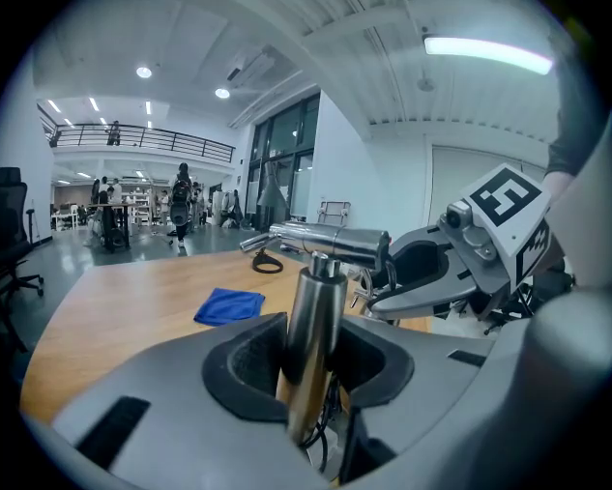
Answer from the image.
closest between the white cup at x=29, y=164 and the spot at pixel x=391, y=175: White cup not visible.
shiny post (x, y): x=313, y=317
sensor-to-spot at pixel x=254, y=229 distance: 4.86 meters.
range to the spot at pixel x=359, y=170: 2.54 meters.
